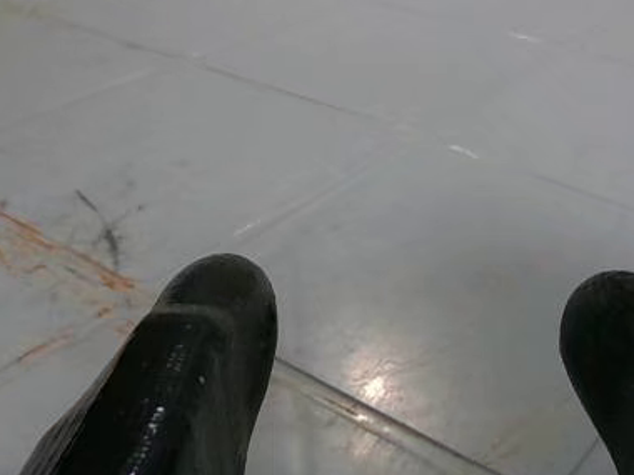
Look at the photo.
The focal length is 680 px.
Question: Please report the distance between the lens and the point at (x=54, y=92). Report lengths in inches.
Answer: ~10.5 in.

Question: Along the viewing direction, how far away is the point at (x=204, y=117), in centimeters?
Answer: ~24.8 cm.

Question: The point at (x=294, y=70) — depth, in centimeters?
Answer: ~27.9 cm.

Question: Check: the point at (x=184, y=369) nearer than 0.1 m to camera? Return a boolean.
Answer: True

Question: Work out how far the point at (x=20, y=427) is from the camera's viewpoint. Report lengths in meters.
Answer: ~0.142 m.

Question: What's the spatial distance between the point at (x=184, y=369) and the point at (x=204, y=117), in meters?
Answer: ~0.188 m.

